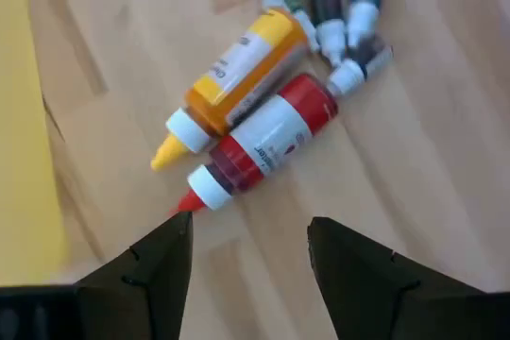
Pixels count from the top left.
* **depth of the red bottle near column 270, row 142:** 174 millimetres.
* **Up/down (gripper camera) from the tool axis to the orange bottle near column 238, row 68:** Up.
* **Own-frame vertical TCP shift toward the red bottle near column 270, row 142:** Up.
* **jaw tips to the orange bottle near column 238, row 68 forward along the gripper's pointing direction:** 86 millimetres.
